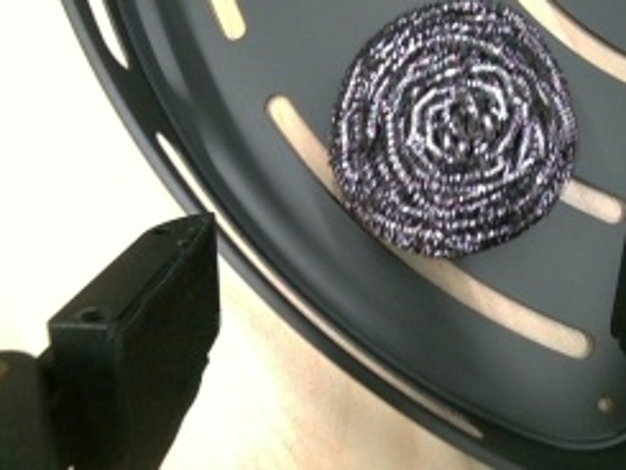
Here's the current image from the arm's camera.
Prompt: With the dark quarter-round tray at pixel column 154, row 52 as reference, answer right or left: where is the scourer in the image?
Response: right

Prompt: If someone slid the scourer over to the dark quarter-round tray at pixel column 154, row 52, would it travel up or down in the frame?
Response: up

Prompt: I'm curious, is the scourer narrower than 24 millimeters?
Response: No

